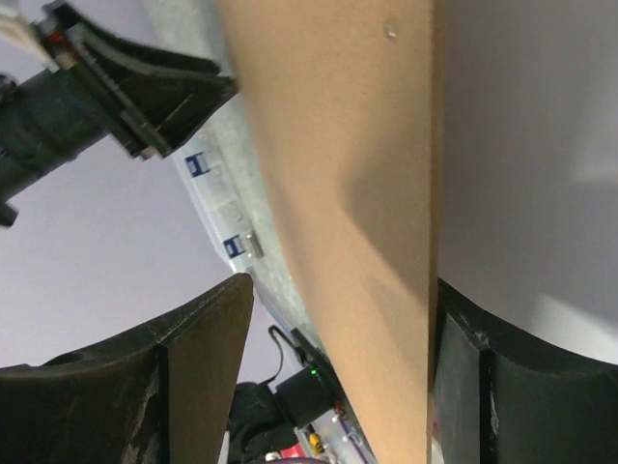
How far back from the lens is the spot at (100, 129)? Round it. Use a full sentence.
Along the camera's viewing axis, the spot at (100, 129) is 13 inches out.
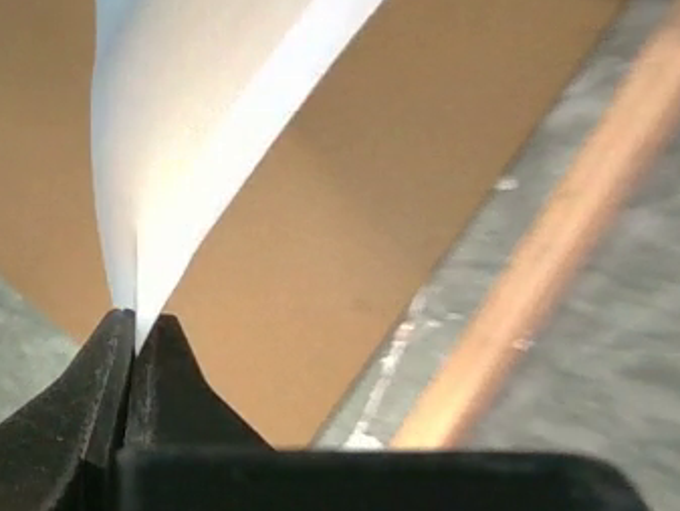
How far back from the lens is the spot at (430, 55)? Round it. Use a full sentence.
Along the camera's viewing axis, the spot at (430, 55) is 12 inches out.
